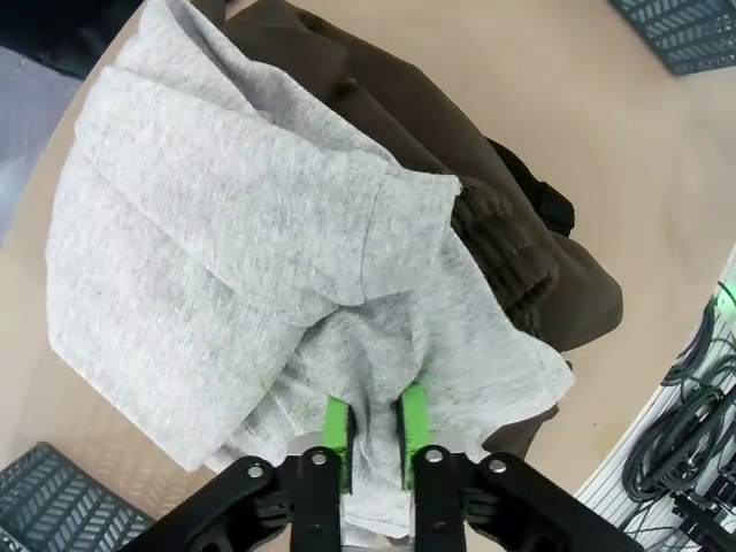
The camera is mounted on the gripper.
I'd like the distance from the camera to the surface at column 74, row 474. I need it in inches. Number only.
11.4
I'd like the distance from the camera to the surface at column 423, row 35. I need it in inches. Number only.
10.7
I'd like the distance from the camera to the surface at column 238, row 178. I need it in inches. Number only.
4.4
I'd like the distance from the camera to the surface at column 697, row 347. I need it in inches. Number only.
19.5
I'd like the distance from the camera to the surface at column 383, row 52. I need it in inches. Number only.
8.0
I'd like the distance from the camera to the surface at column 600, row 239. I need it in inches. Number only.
12.2
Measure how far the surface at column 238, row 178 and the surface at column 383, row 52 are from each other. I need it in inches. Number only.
5.4
